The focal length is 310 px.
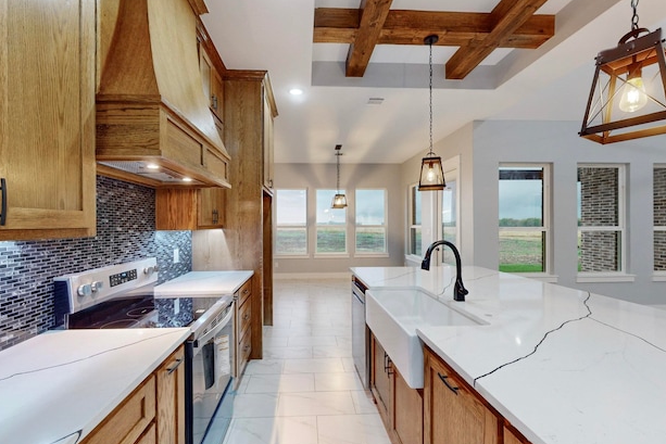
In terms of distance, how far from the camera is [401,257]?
24.7ft

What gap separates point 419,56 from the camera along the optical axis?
9.65 ft

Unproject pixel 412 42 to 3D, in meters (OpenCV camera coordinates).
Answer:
(0.64, -1.45, 2.49)

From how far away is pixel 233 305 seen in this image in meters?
2.24

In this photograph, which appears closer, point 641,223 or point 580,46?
point 580,46

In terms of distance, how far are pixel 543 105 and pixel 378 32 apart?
9.39ft

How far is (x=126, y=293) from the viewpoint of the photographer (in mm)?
1850

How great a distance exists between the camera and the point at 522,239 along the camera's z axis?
171 inches

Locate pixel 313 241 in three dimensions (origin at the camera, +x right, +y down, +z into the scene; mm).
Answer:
(-465, 469, 7374)

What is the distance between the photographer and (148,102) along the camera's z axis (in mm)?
1191

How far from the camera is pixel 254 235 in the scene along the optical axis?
297 cm

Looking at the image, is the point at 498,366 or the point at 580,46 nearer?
the point at 498,366

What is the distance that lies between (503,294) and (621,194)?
13.2 ft

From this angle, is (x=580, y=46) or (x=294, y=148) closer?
(x=580, y=46)

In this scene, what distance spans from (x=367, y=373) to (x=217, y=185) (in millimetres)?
1811

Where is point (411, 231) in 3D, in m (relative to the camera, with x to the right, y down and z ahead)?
(1.82, 0.23, 7.17)

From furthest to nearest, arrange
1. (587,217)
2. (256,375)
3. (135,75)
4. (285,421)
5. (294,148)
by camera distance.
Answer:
(294,148) → (587,217) → (256,375) → (285,421) → (135,75)

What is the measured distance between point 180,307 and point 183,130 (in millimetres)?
1006

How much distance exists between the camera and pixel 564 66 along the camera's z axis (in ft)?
8.65

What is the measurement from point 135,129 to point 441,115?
3603 mm

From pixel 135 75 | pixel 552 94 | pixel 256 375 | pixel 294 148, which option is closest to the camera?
pixel 135 75

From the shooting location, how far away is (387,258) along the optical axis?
24.7 feet

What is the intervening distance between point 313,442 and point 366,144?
4666 mm
